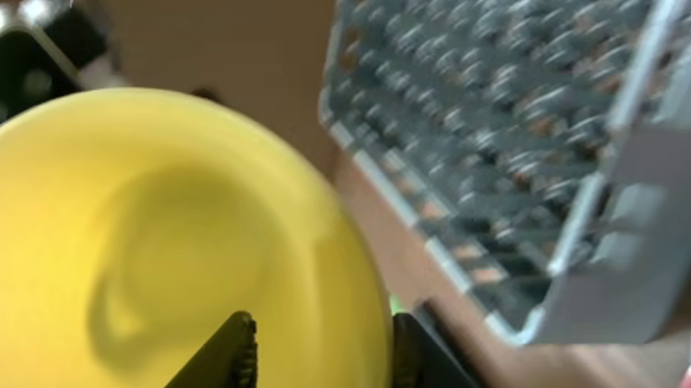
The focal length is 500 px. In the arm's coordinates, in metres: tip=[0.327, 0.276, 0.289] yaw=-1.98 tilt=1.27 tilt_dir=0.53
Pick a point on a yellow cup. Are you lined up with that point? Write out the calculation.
Yellow cup: at (133, 217)
Where the gripper would land if lowered straight down: right of the picture
Gap right in the picture ~ -0.048 m
Gap up in the picture ~ 0.024 m
Picture right, in the arm's axes = (cos(yaw), sin(yaw)) = (cos(-1.98), sin(-1.98)) = (-0.398, -0.917)
Picture up, in the arm's axes = (-sin(yaw), cos(yaw)) = (0.917, -0.398)
Move = gap right * picture right + gap up * picture up = -0.048 * (-0.398, -0.917) + 0.024 * (0.917, -0.398) = (0.041, 0.034) m
Target = tip + move = (0.327, 0.276) + (0.041, 0.034) = (0.368, 0.310) m
Distance to move = sqrt(0.041**2 + 0.034**2) = 0.053 m
Lined up (within 0.02 m)? 0.053 >= 0.02, so no
